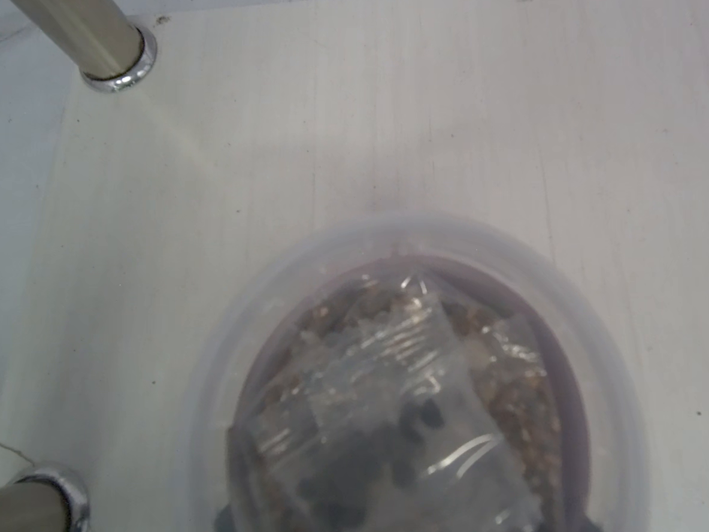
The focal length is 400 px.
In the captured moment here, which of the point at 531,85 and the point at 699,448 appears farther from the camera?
the point at 531,85

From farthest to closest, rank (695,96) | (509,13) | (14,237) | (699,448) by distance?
(14,237) > (509,13) > (695,96) > (699,448)

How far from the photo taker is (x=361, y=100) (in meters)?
0.15

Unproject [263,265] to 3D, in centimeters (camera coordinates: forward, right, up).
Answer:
(14.0, -2.9, 0.0)

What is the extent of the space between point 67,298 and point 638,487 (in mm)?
185

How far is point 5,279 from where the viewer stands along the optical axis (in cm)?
23.8

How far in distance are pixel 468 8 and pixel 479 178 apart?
69 millimetres

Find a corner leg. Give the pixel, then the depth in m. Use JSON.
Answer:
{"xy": [89, 26], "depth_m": 0.157}

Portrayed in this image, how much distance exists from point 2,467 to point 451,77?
0.19 metres

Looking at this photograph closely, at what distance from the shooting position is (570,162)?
0.13m

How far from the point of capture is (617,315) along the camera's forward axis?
0.11m

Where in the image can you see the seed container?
(408,429)

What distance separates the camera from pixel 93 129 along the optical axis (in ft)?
0.56

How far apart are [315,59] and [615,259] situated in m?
0.13

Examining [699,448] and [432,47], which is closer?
[699,448]

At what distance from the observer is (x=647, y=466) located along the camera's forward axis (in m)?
0.10

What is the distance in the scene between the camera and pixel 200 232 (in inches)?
5.84

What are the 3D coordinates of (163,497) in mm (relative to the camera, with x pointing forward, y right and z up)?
(123, -55, -64)

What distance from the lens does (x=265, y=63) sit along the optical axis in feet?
0.54
